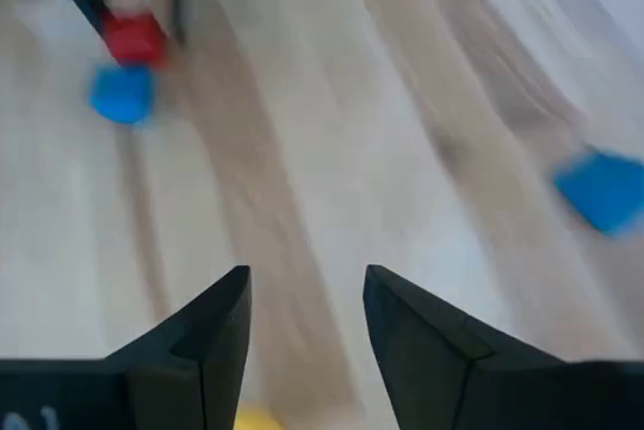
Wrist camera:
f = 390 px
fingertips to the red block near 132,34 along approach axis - 19.5 cm
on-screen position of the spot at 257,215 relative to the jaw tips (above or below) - above
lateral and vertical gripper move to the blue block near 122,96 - left by 11.1 cm, up by 4.1 cm
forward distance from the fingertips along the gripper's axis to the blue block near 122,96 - 17.2 cm
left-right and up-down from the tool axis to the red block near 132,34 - left by 10.7 cm, up by 8.1 cm
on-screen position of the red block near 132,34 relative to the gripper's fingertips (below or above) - above
